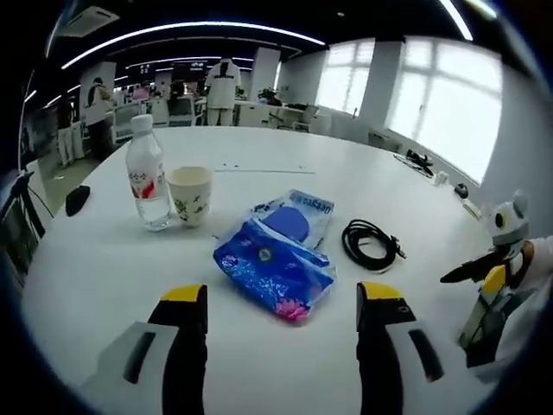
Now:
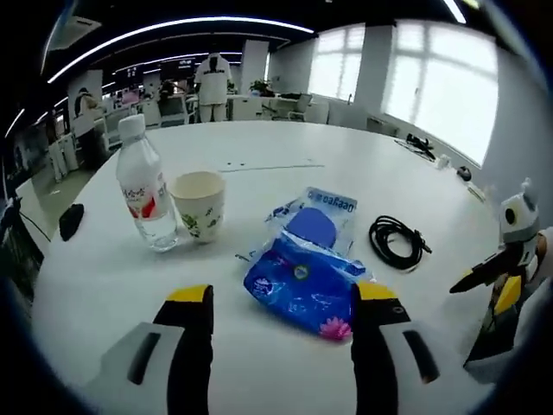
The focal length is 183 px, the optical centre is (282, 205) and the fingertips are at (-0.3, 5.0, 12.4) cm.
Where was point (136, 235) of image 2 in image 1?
[136, 215]
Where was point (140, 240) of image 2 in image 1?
[138, 220]
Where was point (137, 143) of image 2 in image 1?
[145, 136]
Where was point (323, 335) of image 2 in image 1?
[279, 314]
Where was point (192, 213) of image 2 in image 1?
[182, 198]
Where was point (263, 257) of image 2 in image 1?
[233, 238]
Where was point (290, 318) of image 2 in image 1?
[252, 294]
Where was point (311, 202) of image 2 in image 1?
[292, 203]
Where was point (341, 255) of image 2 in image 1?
[309, 248]
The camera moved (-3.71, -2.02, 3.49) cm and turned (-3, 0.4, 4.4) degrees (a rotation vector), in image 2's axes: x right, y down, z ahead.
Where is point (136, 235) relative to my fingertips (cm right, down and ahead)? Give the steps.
Same point in image 1: (136, 215)
Lens distortion: too large to triangulate
Depth by eye ≈ 22.0 cm
Right of the camera ≈ -23.2 cm
Down from the camera ≈ 4.8 cm
Offset = (right, down, depth) − fingertips = (-23.2, 4.8, 22.0) − (-0.3, 5.0, 12.4) = (-22.9, -0.2, 9.6) cm
Is that point where the fingertips would close? no
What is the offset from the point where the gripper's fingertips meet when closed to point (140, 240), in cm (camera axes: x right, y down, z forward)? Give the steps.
Same point in image 1: (138, 220)
Lens distortion: too large to triangulate
Depth by eye ≈ 21.4 cm
Right of the camera ≈ -21.8 cm
Down from the camera ≈ 5.4 cm
Offset = (right, down, depth) − fingertips = (-21.8, 5.4, 21.4) − (-0.3, 5.0, 12.4) = (-21.5, 0.4, 9.0) cm
Is that point where the fingertips would close? no
